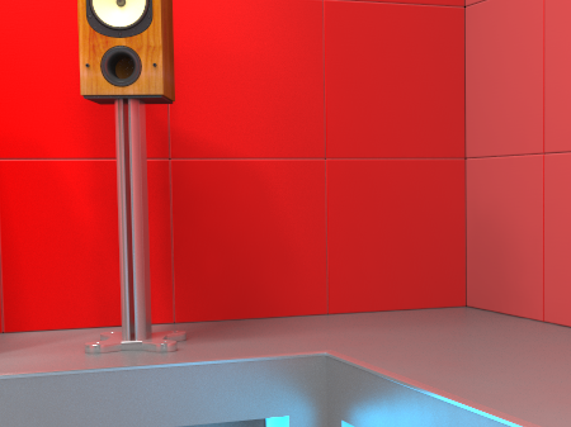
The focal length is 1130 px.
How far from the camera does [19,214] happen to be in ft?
10.9

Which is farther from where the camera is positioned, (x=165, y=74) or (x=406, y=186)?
(x=406, y=186)

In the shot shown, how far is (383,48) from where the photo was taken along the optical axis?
12.0ft

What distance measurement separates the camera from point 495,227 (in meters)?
3.57

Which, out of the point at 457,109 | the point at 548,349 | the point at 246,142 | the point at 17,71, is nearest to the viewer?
the point at 548,349

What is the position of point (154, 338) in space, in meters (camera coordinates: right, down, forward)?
(-0.34, 0.33, 2.93)

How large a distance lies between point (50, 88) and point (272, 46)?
0.69 meters

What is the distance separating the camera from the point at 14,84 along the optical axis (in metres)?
3.30

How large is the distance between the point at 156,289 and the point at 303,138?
66 centimetres

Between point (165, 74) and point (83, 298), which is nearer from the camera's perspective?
point (165, 74)

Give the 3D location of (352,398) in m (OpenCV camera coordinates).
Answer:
(0.16, 0.43, 2.61)

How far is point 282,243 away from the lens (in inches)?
140

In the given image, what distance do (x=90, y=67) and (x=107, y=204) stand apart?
64 cm

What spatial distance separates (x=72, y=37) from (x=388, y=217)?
113 centimetres

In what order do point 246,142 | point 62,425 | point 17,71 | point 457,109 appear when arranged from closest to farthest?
point 62,425
point 17,71
point 246,142
point 457,109

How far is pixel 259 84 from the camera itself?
3.53 m

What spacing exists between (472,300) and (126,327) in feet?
4.32

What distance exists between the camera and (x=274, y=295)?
3.55m

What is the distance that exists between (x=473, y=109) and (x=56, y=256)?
1.41 metres

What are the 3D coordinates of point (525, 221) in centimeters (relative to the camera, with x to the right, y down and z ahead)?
(73, 2, 339)

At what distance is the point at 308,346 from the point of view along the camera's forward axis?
2889 mm

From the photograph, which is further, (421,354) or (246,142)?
(246,142)

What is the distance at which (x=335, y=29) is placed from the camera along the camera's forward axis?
3.60 metres
